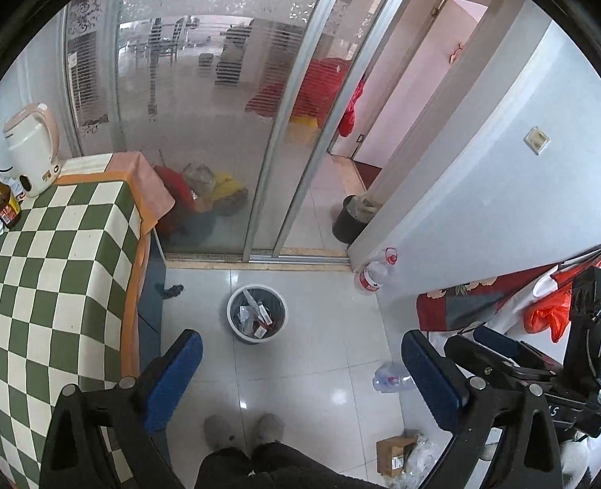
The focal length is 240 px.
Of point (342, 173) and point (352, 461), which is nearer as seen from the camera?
point (352, 461)

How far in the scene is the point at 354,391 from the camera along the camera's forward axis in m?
1.13

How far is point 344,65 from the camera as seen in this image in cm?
55.6

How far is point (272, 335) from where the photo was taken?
944mm

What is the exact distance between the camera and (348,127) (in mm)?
1880

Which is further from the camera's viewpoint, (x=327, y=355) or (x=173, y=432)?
(x=327, y=355)

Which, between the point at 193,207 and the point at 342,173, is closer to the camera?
the point at 193,207

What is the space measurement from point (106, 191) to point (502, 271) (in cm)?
136.5

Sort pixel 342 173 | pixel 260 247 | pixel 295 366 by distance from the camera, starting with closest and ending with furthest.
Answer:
pixel 295 366 < pixel 260 247 < pixel 342 173

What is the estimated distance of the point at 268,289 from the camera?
1.06m

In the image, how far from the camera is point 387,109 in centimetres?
197.2

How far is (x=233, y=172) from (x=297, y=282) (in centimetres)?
79.5

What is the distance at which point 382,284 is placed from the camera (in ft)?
4.61

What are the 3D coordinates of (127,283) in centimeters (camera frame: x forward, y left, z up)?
(49.4, 44.4, -9.3)

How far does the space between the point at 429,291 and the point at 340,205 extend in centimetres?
113.2

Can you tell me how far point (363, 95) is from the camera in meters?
1.86

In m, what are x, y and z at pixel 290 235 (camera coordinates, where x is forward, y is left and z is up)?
(1.619, 0.068, 0.061)

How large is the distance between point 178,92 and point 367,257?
51.25 inches

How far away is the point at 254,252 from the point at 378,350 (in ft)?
3.21

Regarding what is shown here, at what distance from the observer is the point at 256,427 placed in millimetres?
865

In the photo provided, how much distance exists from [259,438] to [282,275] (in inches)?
36.29

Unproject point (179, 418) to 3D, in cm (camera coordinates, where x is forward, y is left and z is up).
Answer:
(78.1, 56.2, -78.5)

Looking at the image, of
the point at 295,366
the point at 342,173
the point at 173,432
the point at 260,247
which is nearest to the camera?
the point at 173,432
